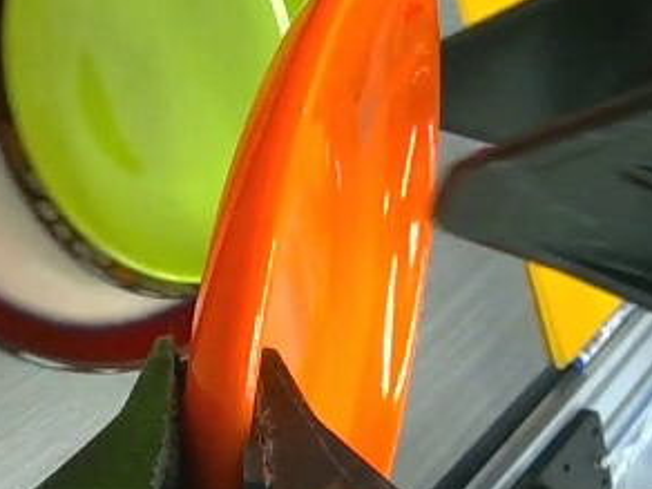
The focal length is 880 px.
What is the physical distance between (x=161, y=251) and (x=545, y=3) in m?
0.143

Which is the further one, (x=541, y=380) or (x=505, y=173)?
(x=541, y=380)

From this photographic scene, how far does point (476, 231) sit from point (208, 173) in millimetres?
161

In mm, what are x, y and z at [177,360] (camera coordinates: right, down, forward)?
(-22, 17, 128)

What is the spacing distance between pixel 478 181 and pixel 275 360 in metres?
0.060

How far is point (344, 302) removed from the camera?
20.3cm

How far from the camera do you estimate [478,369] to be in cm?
50.0

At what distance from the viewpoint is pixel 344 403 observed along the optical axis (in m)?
0.210

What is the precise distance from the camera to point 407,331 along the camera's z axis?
233 mm

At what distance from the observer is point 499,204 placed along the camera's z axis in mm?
172

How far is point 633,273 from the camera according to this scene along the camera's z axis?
182 millimetres

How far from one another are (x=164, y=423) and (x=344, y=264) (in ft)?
0.338

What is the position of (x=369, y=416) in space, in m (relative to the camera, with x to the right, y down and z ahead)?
(0.010, 0.043, 0.220)

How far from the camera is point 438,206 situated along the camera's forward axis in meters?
0.171

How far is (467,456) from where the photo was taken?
0.497 metres

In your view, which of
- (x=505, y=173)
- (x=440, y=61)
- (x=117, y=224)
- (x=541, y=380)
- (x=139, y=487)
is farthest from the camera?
(x=541, y=380)

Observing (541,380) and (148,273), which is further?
(541,380)

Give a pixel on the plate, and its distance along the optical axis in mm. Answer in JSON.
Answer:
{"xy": [338, 228], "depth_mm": 196}
